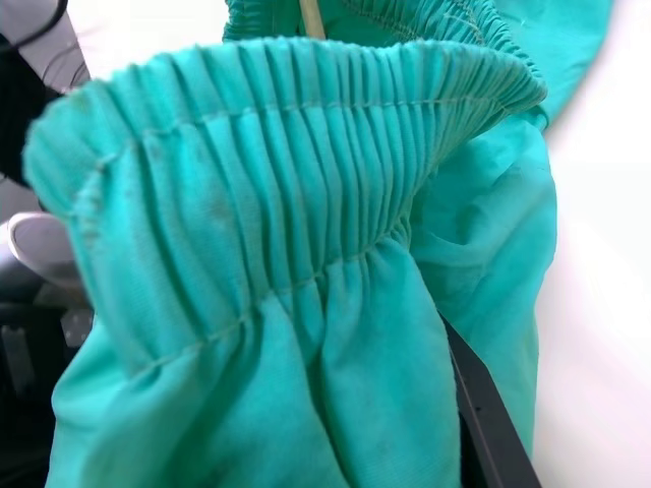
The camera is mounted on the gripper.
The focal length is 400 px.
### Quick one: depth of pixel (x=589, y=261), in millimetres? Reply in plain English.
The camera sees pixel (x=589, y=261) at a depth of 184 mm.

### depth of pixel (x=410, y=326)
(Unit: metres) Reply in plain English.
Measured from the camera, pixel (x=410, y=326) is 0.064 m away.

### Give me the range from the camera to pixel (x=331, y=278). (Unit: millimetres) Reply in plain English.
The distance between the lens and pixel (x=331, y=278) is 63 mm.

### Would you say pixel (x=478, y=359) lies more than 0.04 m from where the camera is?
yes

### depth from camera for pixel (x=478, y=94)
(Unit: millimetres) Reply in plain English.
Relative to the camera, pixel (x=478, y=94) sits at a depth of 77 mm.

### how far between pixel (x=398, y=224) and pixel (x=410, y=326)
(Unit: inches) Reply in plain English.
A string stretched from pixel (x=398, y=224) to pixel (x=410, y=326) would measure 0.7 in.

